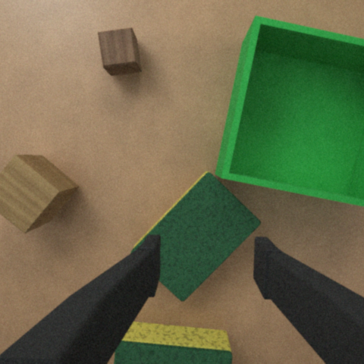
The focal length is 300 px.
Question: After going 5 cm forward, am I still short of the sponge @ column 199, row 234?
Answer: Yes

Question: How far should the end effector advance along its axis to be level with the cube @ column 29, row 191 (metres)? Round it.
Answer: 0.08 m

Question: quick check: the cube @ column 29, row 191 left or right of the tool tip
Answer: Left

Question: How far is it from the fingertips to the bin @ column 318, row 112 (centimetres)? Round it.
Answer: 20 cm

